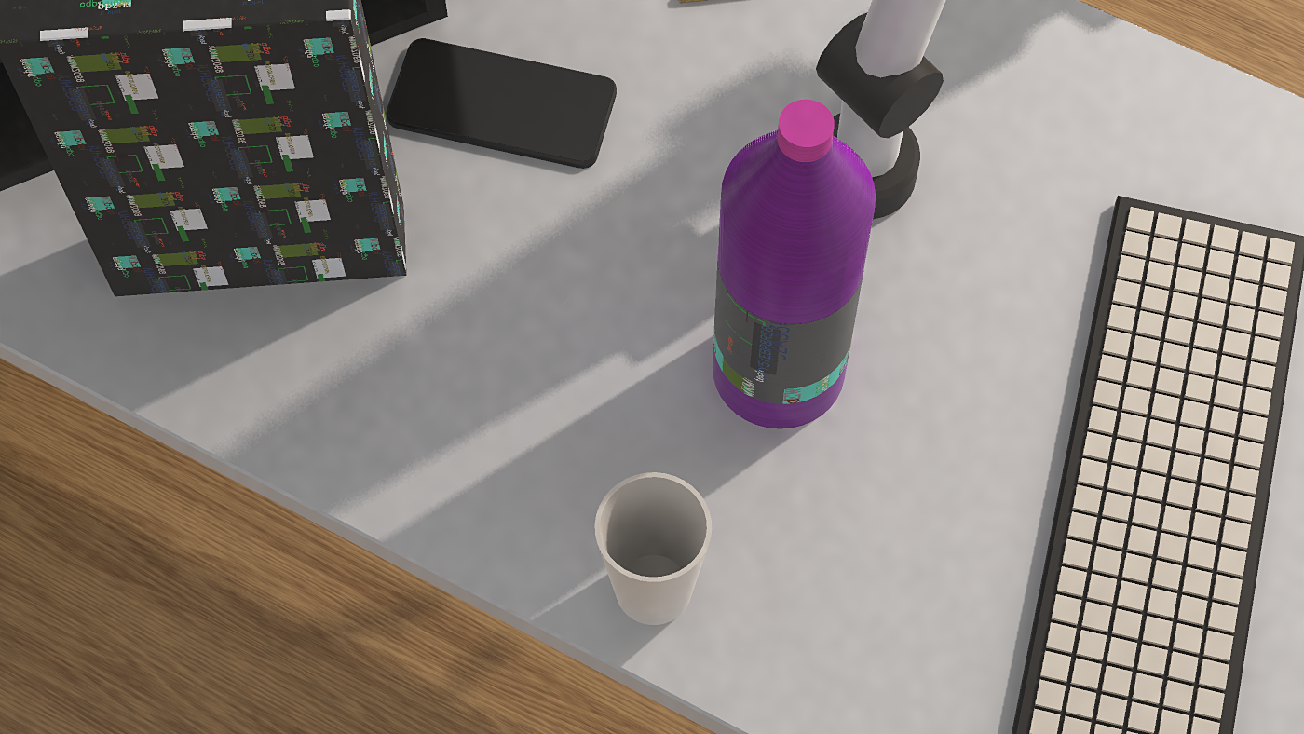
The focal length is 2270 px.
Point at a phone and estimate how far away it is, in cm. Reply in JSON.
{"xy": [502, 102], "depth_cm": 158.2}
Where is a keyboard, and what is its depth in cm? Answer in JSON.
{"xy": [1164, 479], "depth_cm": 145.2}
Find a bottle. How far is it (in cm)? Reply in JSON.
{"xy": [790, 269], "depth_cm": 128.3}
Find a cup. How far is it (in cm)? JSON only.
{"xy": [653, 544], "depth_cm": 143.2}
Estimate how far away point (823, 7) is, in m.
1.625
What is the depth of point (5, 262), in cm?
154.0
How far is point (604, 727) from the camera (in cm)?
204.9
